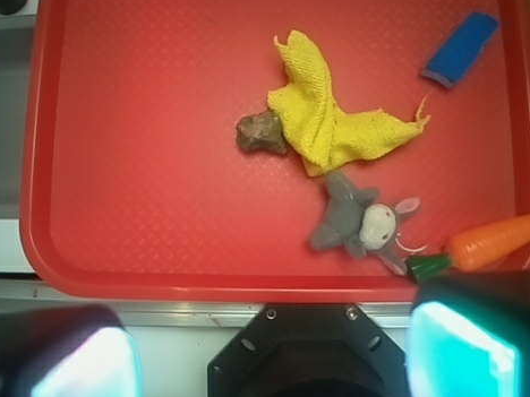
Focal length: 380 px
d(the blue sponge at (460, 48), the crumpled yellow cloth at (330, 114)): 125mm
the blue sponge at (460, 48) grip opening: 29mm
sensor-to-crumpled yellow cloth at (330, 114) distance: 274mm
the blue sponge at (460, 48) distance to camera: 292mm
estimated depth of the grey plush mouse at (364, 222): 264mm
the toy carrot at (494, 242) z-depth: 274mm
